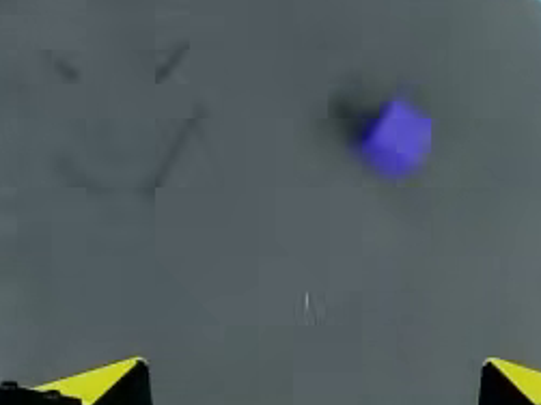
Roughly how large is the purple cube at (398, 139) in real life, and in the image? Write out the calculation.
Physical size ≈ 4.0 cm
Opposite edges: (378, 167), (419, 112)
Size in pixels = sqrt((419 - 378)^2 + (167 - 112)^2) = 69 px
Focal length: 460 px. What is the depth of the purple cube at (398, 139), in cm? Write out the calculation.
Distance from the camera = focal length * physical size / size in pixels = 460 * 4.0 / 69 = 26.7 cm
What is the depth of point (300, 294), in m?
0.255
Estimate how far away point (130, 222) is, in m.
0.230
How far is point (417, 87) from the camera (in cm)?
29.6
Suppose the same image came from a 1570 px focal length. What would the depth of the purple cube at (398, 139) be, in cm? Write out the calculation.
Distance from the camera = focal length * physical size / size in pixels = 1570 * 4.0 / 69 = 91.0 cm
